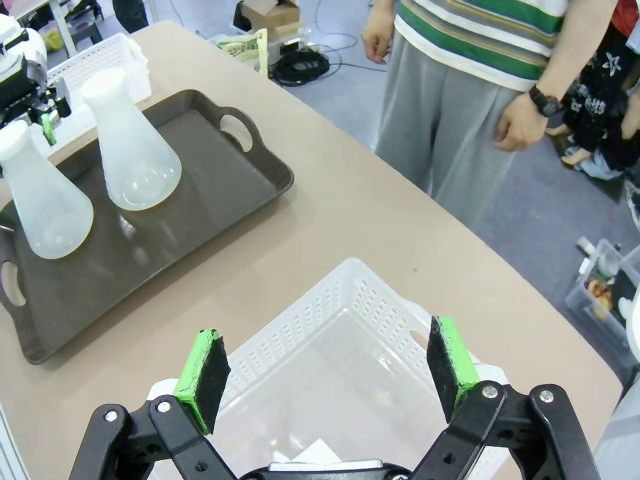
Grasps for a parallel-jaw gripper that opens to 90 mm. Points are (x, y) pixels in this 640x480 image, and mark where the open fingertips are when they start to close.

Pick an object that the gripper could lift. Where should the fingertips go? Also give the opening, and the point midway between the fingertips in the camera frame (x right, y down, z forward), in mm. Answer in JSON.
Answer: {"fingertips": [[74, 116], [145, 100]], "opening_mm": 90, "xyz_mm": [-223, -147, 316]}

